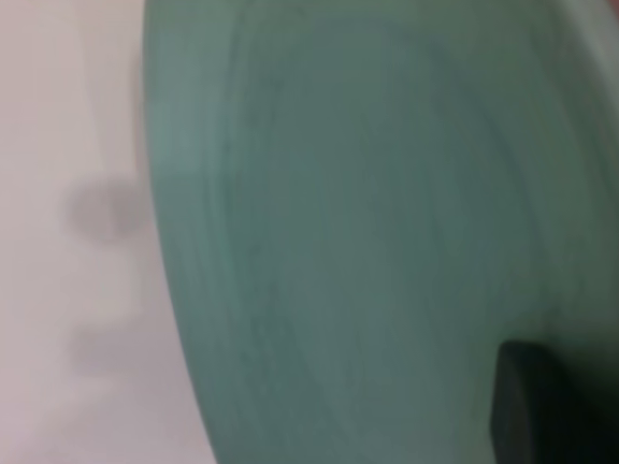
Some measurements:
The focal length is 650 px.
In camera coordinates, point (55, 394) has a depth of thirty-four centimetres.
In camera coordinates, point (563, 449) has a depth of nine centimetres.
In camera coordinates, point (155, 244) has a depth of thirty-five centimetres.
